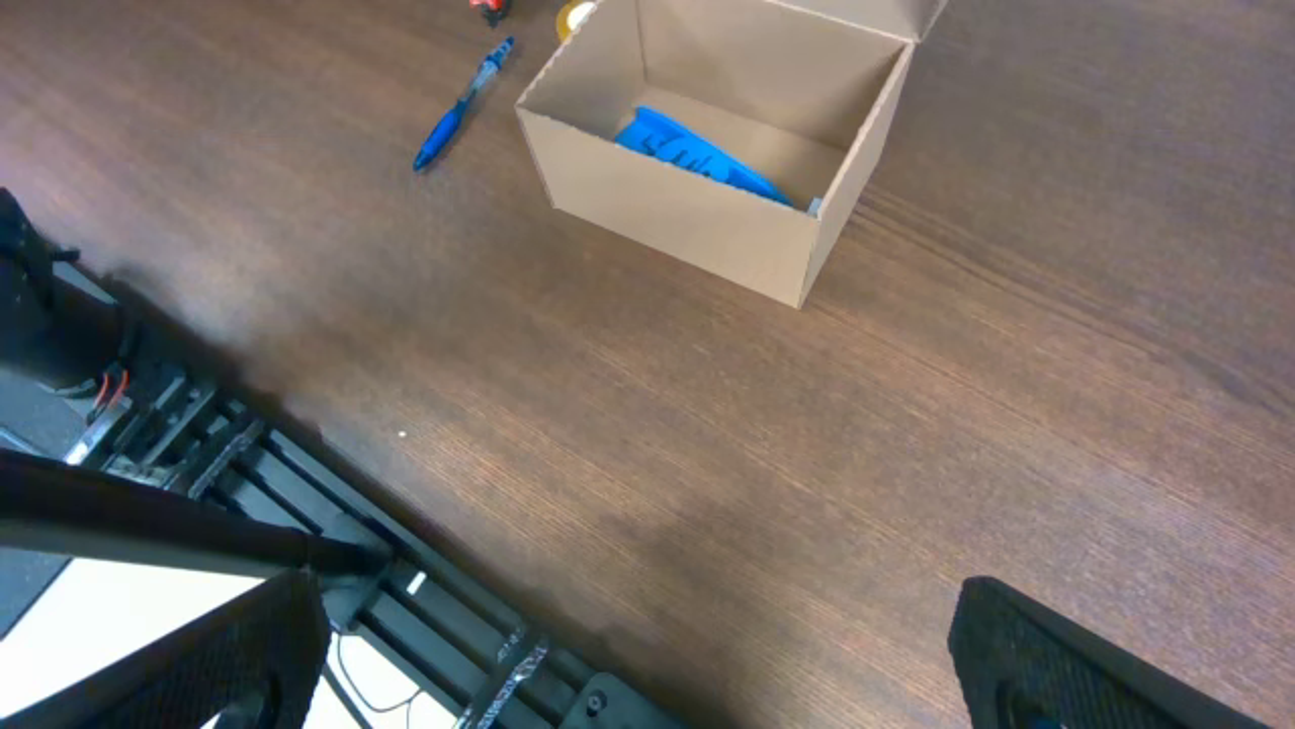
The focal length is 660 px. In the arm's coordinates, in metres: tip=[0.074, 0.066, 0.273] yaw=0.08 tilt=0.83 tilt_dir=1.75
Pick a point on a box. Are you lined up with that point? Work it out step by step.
Box: pixel (775, 73)
Where the gripper would land, going straight down: (699, 629)
Offset right in the picture: about 0.062 m
Offset up in the picture: about 0.349 m
Picture right, in the arm's axes = (cos(yaw), sin(yaw)) = (cos(0.08), sin(0.08)) = (0.997, 0.080)
Picture up, in the arm's axes = (-sin(yaw), cos(yaw)) = (-0.080, 0.997)
Move = offset right * picture right + offset up * picture up = 0.062 * (0.997, 0.080) + 0.349 * (-0.080, 0.997) = (0.034, 0.353) m
Goal = tip + move = (0.074, 0.066) + (0.034, 0.353) = (0.108, 0.419) m
Length of the move = sqrt(0.034^2 + 0.353^2) = 0.355 m
Lined up (within 0.02 m)? 0.355 >= 0.02, so no
